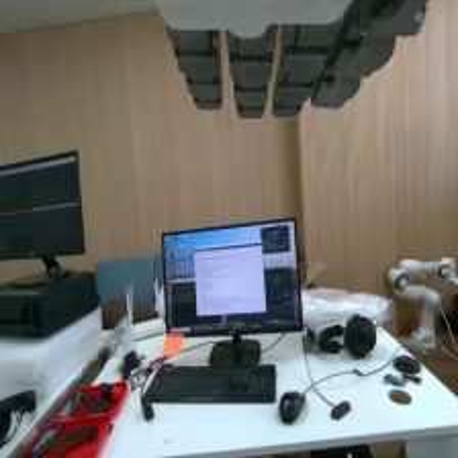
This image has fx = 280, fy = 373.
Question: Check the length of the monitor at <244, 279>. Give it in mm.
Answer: 528 mm

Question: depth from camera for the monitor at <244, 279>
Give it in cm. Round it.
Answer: 109 cm

